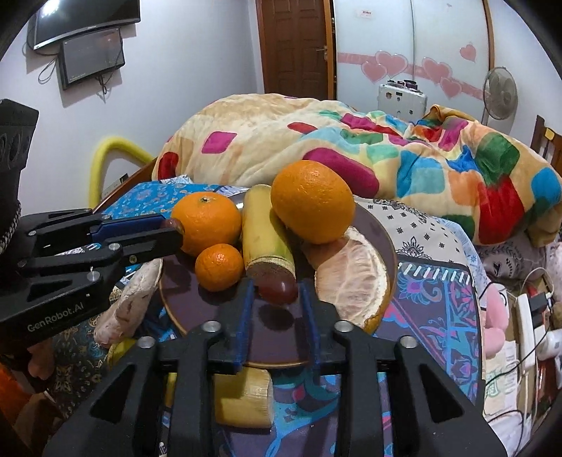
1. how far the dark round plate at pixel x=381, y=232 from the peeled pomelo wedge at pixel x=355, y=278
6.9 cm
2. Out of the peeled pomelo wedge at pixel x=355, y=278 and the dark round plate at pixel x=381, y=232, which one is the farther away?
The dark round plate
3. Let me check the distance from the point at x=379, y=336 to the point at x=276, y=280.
8.3 cm
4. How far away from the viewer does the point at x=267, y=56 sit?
196.3 cm
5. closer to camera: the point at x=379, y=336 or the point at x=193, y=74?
The point at x=379, y=336
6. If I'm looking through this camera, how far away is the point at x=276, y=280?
12.9 cm
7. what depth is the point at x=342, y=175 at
36.1 cm
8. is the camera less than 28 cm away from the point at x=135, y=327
Yes
